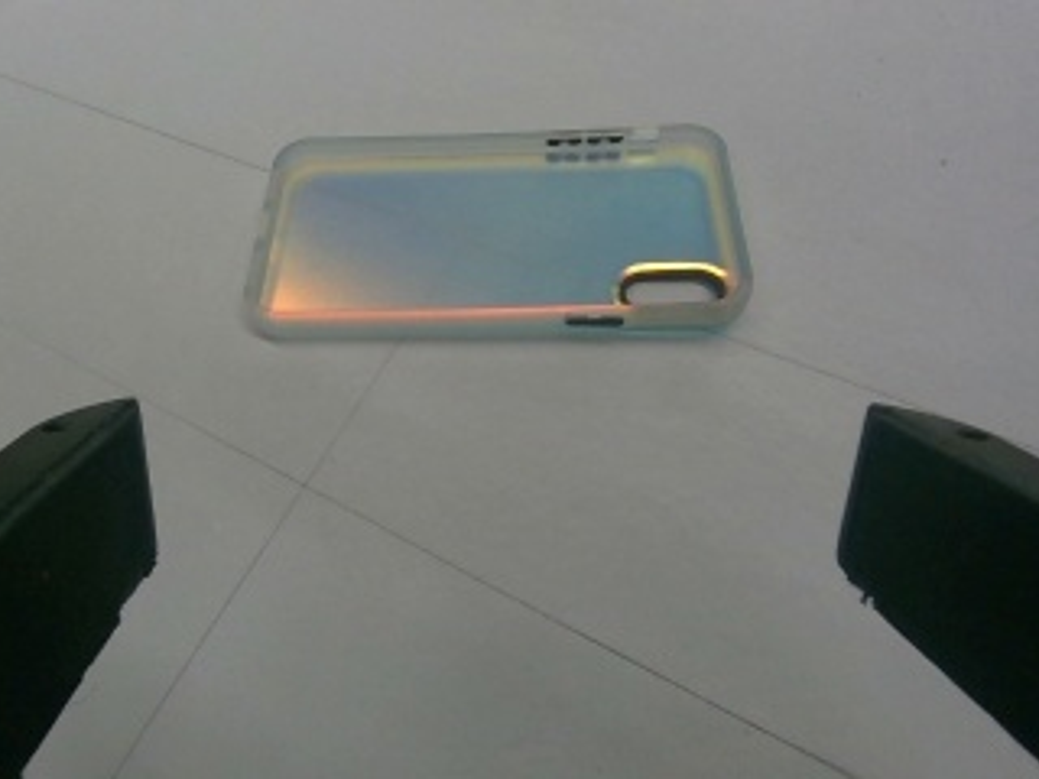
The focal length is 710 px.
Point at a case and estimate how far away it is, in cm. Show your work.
Position in the image: (495, 235)
Endpoints: (255, 245), (742, 227)
Apparent size = sqrt((742 - 255)**2 + (245 - 227)**2) = 487 px
Real size ~ 15.6 cm
Depth = focal length * real size / apparent size = 710 * 15.6 / 487 = 22.7 cm
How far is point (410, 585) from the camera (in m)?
0.178
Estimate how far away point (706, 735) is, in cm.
15.5
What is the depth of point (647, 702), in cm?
16.0
